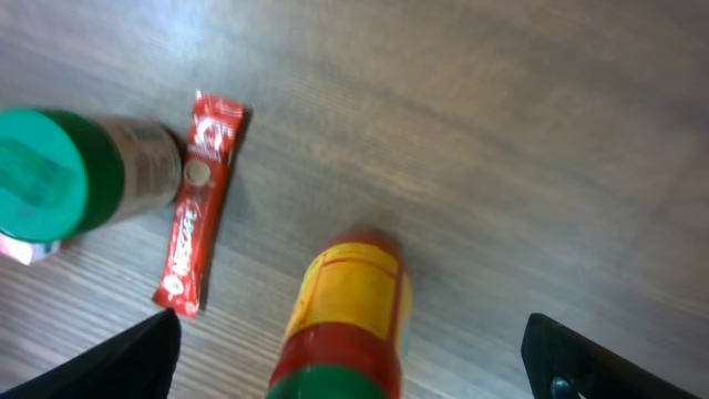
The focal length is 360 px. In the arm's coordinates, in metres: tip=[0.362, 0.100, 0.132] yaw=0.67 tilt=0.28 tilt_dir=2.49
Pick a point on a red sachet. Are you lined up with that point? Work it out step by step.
Red sachet: pixel (198, 226)
Where the gripper would land: (368, 216)
Gap right in the image ≈ -0.114 m
Gap up in the image ≈ -0.008 m
Image right, in the arm's axes = (cos(yaw), sin(yaw)) = (cos(0.67), sin(0.67)) = (0.784, 0.621)
Image up, in the arm's axes = (-sin(yaw), cos(yaw)) = (-0.621, 0.784)
Move = gap right × image right + gap up × image up = -0.114 × (0.784, 0.621) + (-0.008) × (-0.621, 0.784) = (-0.084, -0.077) m
Target = tip + move = (0.362, 0.100) + (-0.084, -0.077) = (0.278, 0.023) m
Length of the move = √((-0.084)² + (-0.077)²) = 0.114 m
Lined up (within 0.02 m)? 0.114 ≥ 0.02, so no
